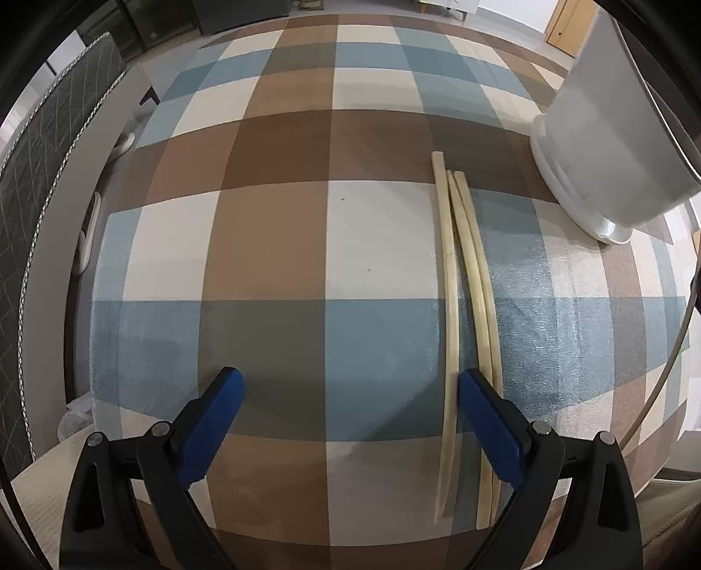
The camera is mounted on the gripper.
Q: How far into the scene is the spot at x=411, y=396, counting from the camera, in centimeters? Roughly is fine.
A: I'd estimate 11 cm.
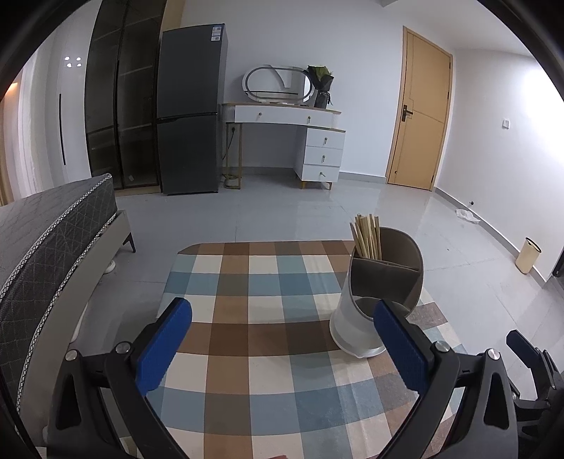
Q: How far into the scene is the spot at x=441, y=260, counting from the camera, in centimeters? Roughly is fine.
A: I'd estimate 115 cm.
